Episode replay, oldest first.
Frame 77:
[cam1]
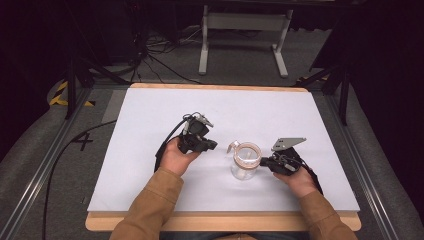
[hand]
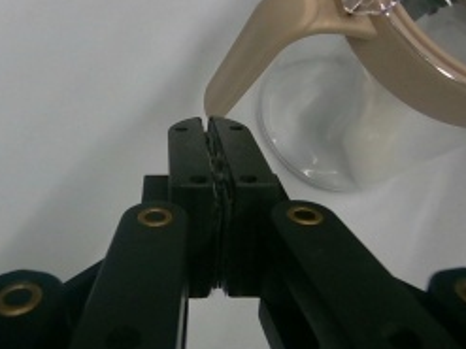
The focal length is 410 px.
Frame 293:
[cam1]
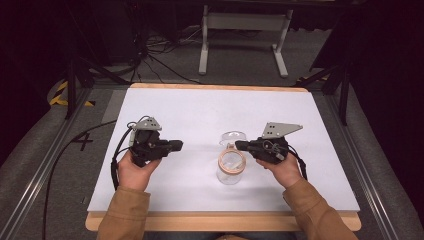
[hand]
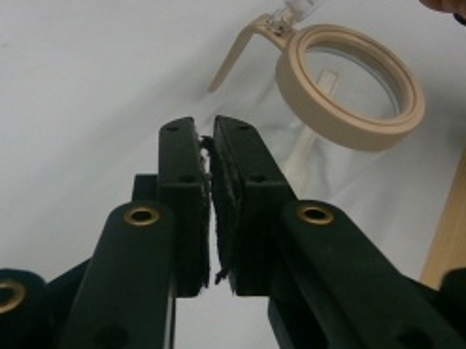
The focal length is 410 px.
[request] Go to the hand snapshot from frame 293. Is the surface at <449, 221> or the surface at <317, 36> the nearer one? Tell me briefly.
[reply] The surface at <317, 36> is nearer the lens.
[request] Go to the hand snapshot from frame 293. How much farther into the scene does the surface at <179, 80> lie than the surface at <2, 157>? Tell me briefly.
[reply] Roughly 87mm.
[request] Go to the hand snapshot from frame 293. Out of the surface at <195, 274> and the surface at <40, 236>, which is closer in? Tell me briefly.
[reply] That's the surface at <195, 274>.
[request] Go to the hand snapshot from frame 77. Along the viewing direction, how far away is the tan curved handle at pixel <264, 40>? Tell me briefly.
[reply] Somewhere near 124mm.
